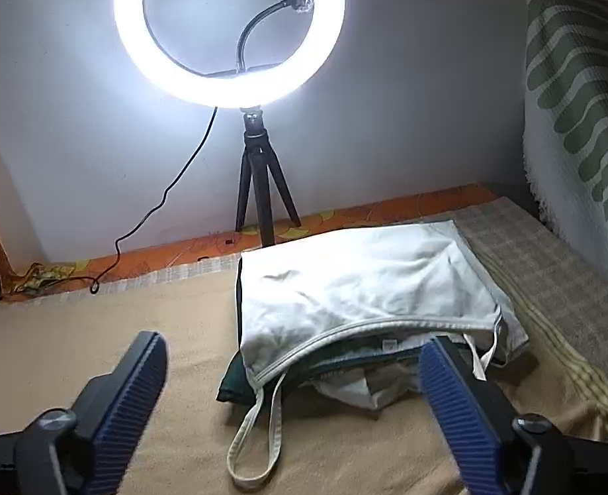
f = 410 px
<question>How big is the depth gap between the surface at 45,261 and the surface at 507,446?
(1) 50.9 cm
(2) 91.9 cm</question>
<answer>(1)</answer>
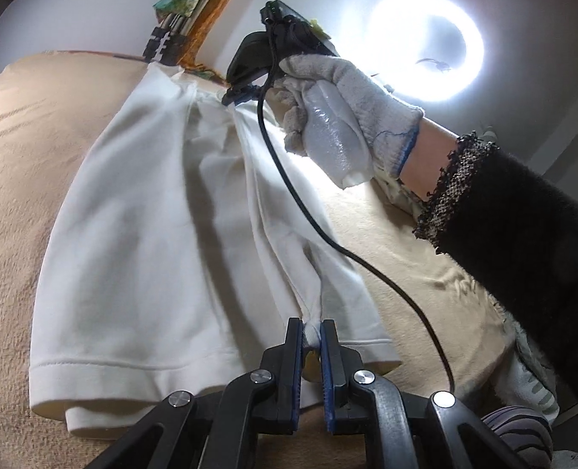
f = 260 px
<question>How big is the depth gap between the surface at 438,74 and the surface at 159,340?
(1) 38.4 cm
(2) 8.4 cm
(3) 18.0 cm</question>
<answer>(1)</answer>
